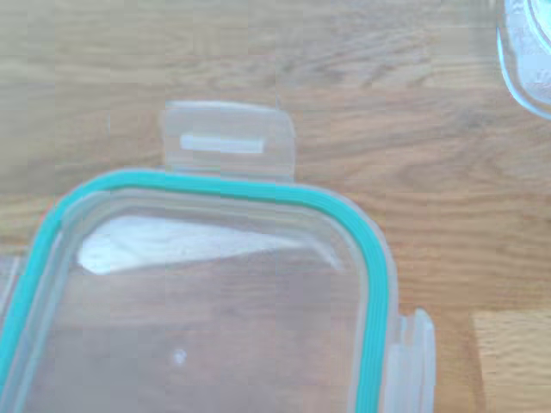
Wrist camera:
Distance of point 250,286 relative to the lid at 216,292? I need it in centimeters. Around 1.3 centimeters.
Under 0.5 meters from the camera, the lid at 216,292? Yep.
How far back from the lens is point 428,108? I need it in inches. Around 9.2 inches.
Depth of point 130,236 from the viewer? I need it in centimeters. Around 20.2 centimeters.
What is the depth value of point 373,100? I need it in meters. Around 0.232 meters.
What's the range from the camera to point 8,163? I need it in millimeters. Around 202 millimeters.
